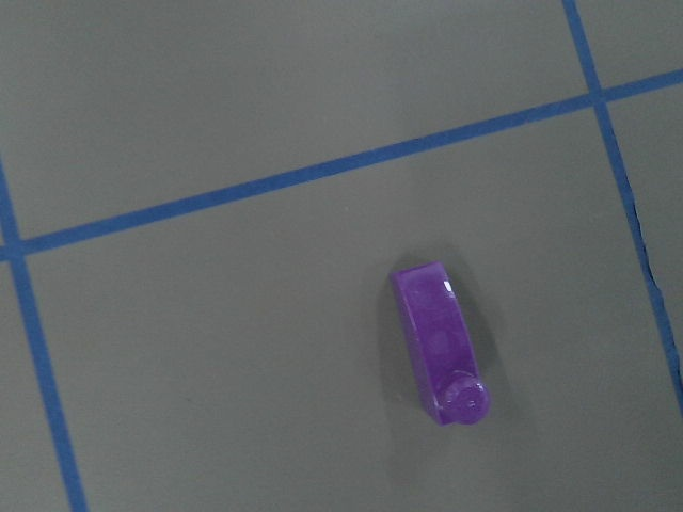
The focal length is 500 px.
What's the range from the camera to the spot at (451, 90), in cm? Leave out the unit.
34.2

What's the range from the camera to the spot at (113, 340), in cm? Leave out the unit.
31.3

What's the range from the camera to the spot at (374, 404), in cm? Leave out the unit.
32.9

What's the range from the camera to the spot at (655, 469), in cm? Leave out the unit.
34.5

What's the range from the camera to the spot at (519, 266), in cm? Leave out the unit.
34.2

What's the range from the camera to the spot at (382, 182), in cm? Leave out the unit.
33.5

